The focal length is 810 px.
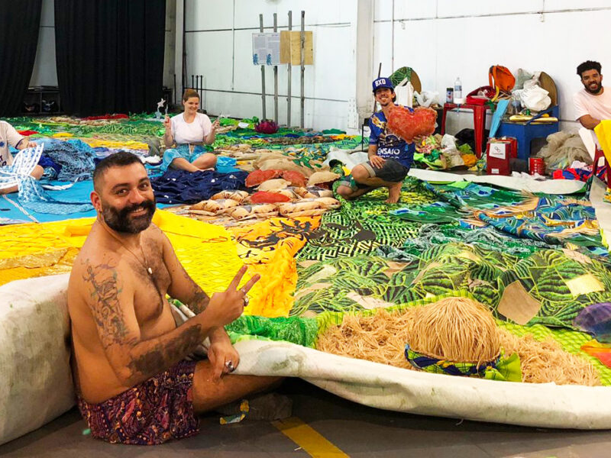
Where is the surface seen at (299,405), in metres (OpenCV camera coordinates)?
(-0.02, 0.74, 3.37)

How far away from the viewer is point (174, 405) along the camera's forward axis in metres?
3.07

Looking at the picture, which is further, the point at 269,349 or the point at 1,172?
the point at 1,172

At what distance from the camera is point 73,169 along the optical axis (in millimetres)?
9261

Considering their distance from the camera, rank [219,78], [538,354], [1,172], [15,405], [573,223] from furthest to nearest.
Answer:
1. [219,78]
2. [1,172]
3. [573,223]
4. [538,354]
5. [15,405]

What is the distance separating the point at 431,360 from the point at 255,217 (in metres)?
3.99

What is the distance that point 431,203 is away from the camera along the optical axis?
776 cm

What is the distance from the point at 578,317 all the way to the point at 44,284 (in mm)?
2613

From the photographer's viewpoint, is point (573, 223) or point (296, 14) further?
point (296, 14)

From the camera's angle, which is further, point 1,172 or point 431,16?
point 431,16

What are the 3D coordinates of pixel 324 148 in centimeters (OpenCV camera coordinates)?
(27, -116, 1164)

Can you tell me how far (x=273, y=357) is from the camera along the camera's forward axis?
3090mm

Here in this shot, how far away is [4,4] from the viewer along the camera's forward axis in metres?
17.4

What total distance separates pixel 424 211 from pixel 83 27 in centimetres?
1330

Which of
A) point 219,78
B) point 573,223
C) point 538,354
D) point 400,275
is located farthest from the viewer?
point 219,78

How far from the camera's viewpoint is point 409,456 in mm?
2930

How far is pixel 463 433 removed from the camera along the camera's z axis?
10.2 feet

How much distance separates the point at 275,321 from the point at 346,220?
11.4 ft

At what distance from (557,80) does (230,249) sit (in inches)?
242

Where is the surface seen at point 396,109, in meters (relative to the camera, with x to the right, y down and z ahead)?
(0.85, -1.11, 7.49)

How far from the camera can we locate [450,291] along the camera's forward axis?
13.9ft

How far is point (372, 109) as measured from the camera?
13992 mm

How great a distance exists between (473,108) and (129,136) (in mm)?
6032
